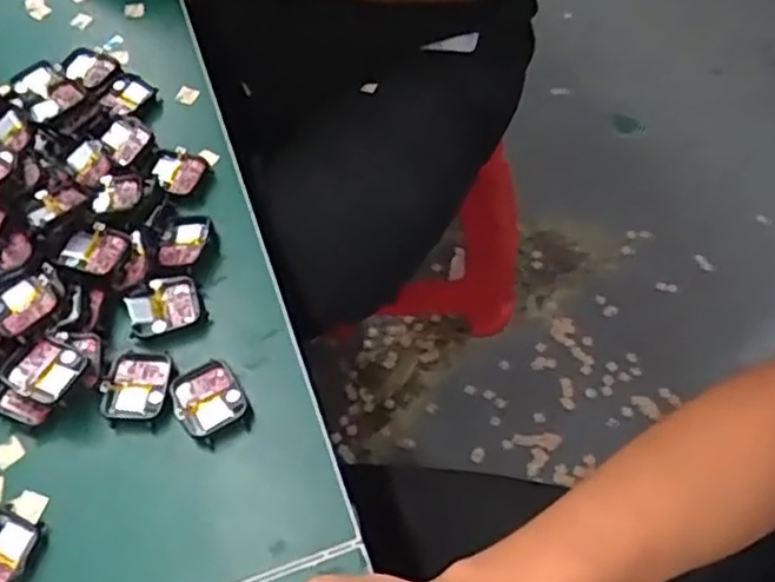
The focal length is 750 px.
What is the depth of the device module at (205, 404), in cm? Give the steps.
Endpoints: (174, 379), (214, 447)
Physical size ~ 4.6 cm
Apparent size = sqrt((214 - 174)**2 + (447 - 379)**2) = 79 px
Distance from the camera = focal length * physical size / apparent size = 750 * 4.6 / 79 = 43.7 cm
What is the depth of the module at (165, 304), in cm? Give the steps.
Endpoints: (128, 317), (201, 295)
Physical size ~ 4.8 cm
Apparent size = sqrt((201 - 128)**2 + (317 - 295)**2) = 76 px
Distance from the camera = focal length * physical size / apparent size = 750 * 4.8 / 76 = 47.4 cm
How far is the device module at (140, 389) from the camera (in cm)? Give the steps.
Endpoints: (149, 352), (149, 426)
Physical size ~ 4.4 cm
Apparent size = 426 - 352 = 74 px
Distance from the camera = focal length * physical size / apparent size = 750 * 4.4 / 74 = 44.6 cm
